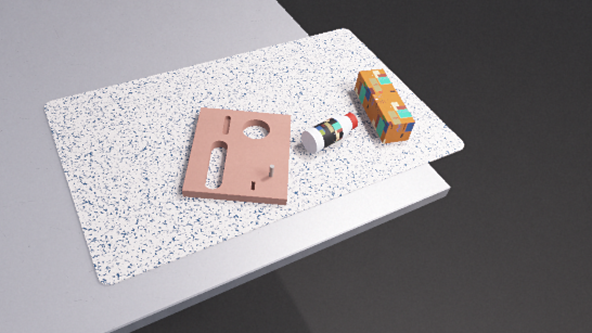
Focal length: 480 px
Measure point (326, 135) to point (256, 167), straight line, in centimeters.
13 cm.
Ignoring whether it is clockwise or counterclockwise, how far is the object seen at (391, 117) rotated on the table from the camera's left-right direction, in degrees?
75°.
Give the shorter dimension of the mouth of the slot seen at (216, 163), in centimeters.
3 cm.
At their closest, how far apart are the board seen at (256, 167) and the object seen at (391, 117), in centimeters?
15 cm.
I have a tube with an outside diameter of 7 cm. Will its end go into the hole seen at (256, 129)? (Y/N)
N.
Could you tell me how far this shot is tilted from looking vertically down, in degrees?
42°.
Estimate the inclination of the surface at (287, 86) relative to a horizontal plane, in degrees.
0°.
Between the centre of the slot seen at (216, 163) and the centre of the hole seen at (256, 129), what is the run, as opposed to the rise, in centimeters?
10 cm.
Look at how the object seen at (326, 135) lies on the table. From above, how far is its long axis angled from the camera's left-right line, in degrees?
39°.
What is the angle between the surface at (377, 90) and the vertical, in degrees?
89°.
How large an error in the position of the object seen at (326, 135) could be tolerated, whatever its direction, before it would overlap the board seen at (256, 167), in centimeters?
2 cm.
